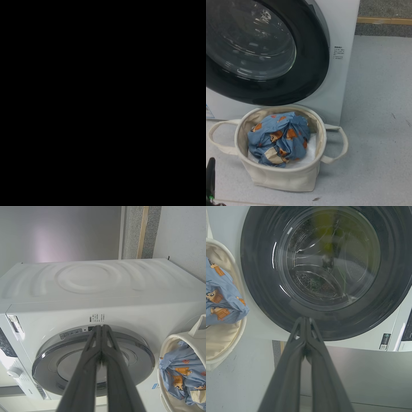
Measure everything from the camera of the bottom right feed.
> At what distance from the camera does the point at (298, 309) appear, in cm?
44.8
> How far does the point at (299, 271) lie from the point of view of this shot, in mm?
457
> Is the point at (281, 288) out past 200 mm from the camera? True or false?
true
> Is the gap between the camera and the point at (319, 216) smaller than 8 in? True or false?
false
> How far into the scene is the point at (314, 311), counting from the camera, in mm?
446
